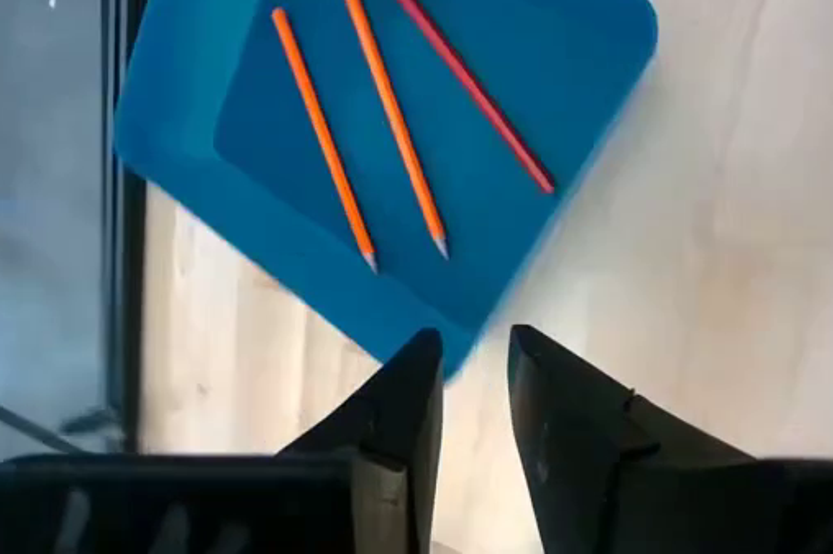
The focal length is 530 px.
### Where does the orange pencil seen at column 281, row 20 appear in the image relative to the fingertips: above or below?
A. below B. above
B

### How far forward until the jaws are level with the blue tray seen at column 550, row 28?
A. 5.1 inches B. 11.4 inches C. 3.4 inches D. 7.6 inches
D

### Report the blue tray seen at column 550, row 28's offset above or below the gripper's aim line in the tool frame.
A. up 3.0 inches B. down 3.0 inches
A

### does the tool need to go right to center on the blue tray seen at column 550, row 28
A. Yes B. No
A

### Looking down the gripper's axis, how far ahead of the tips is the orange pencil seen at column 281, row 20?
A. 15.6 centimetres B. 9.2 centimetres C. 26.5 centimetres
C

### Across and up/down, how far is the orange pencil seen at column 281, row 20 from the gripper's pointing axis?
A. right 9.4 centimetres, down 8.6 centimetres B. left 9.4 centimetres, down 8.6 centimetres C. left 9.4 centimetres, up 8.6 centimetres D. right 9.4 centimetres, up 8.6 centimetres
C

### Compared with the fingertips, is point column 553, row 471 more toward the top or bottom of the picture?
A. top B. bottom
B

